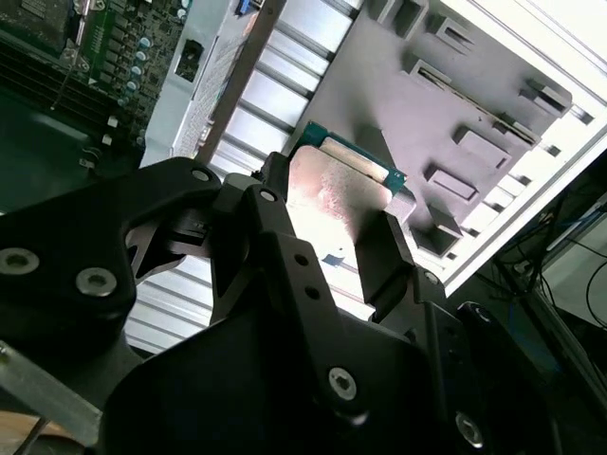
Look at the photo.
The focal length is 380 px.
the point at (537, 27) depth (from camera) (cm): 32.4
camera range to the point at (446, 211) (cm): 42.3
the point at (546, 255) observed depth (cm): 130.8
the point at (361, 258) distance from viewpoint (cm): 15.5
